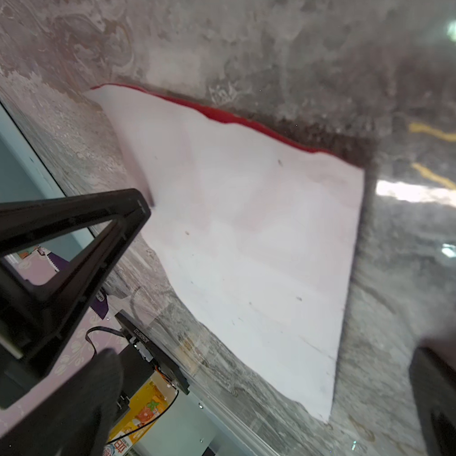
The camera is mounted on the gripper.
Sideways adjustment for the paper @ <251, 227>?
Best guess: 0.5 cm left.

Does pointing the jaws straight at the paper @ <251, 227> require an upward or a downward shift in the gripper camera image?
Head up to aim at the paper @ <251, 227>.

distance from camera to the paper @ <251, 227>?
11.9 cm from the camera.

